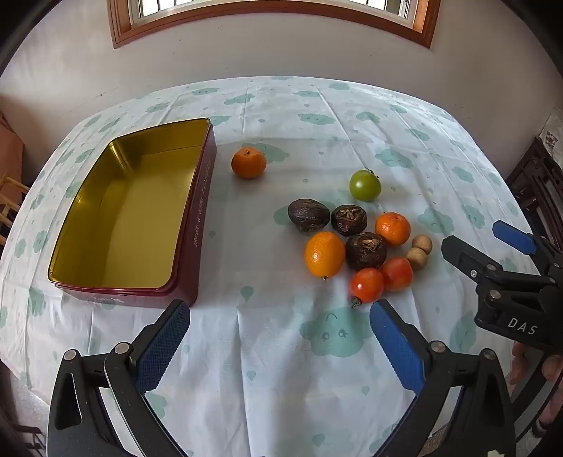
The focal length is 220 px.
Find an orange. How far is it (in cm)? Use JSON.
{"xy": [325, 252], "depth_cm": 17.3}
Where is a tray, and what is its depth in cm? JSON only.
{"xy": [127, 245], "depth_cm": 20.2}
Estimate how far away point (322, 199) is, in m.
0.242
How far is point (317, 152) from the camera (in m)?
0.290
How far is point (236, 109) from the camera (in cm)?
35.6
